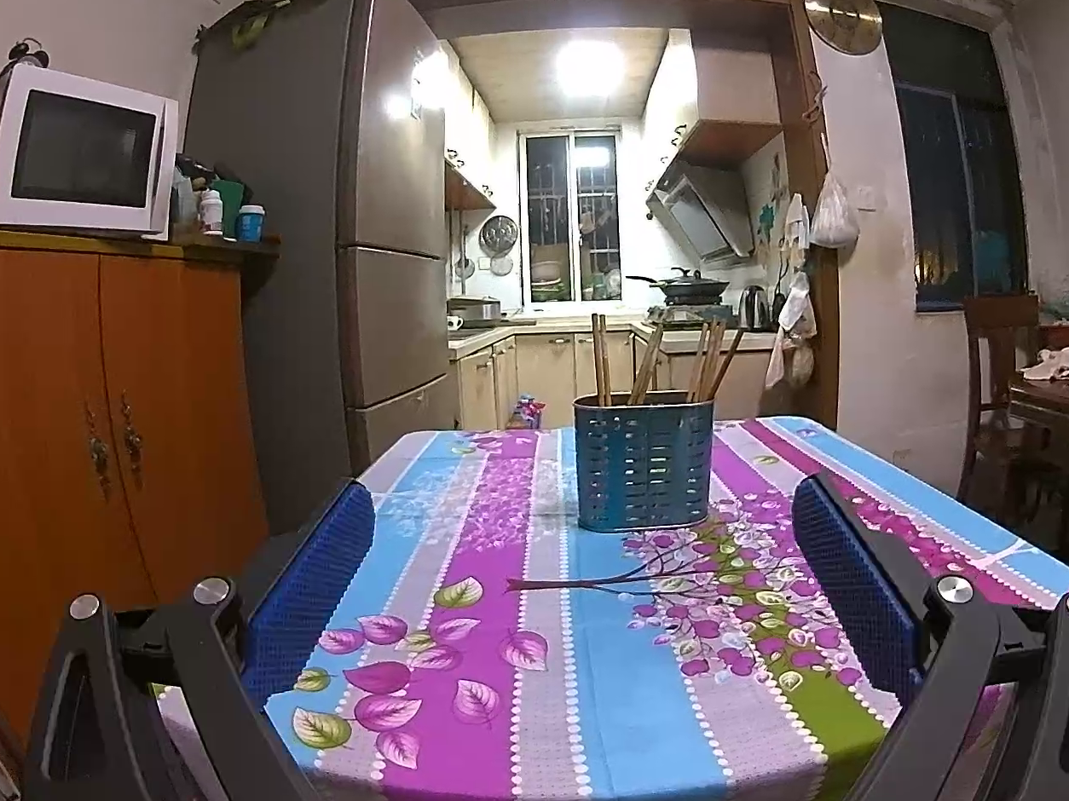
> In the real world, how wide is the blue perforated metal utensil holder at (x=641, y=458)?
143 millimetres
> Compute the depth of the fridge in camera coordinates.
1027 millimetres
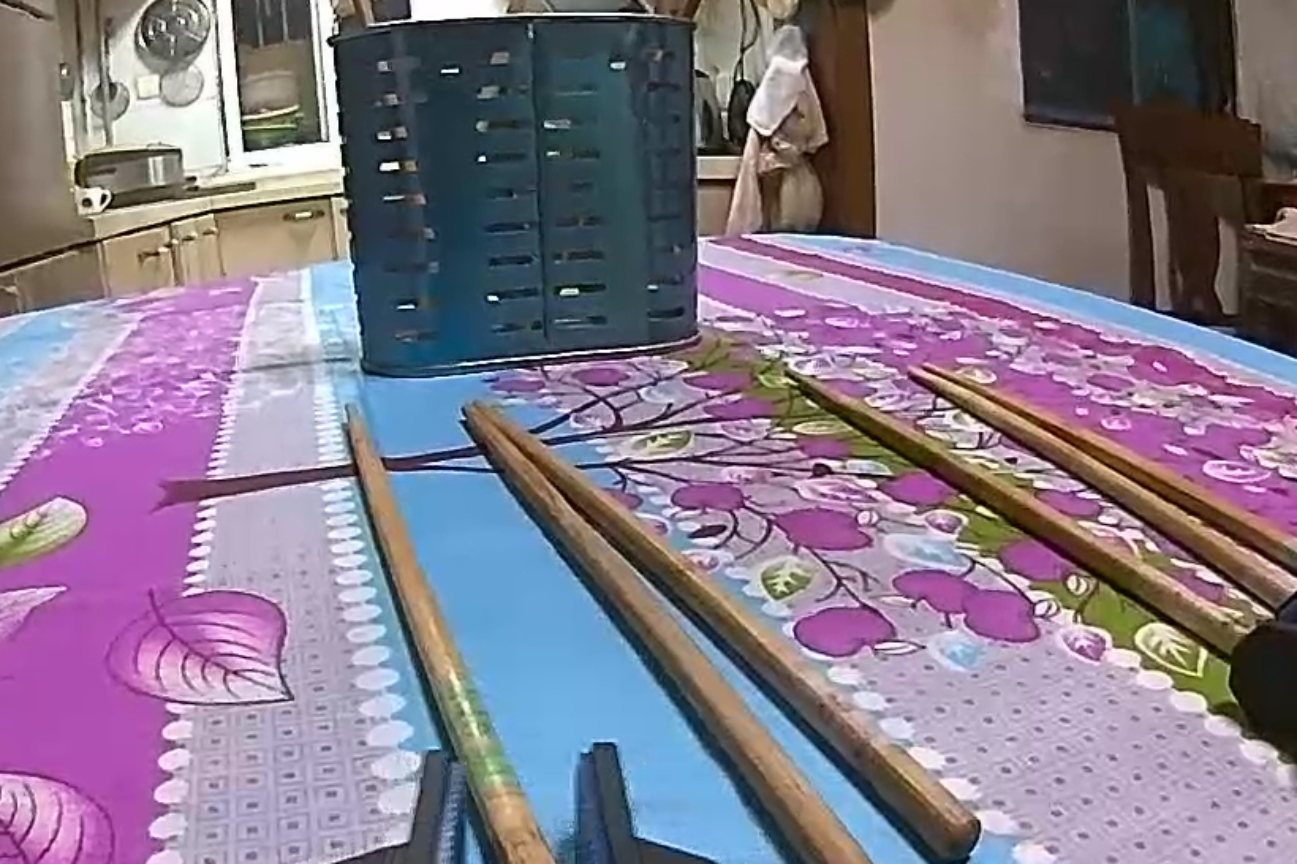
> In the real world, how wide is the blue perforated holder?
139 millimetres
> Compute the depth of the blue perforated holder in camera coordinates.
356 millimetres
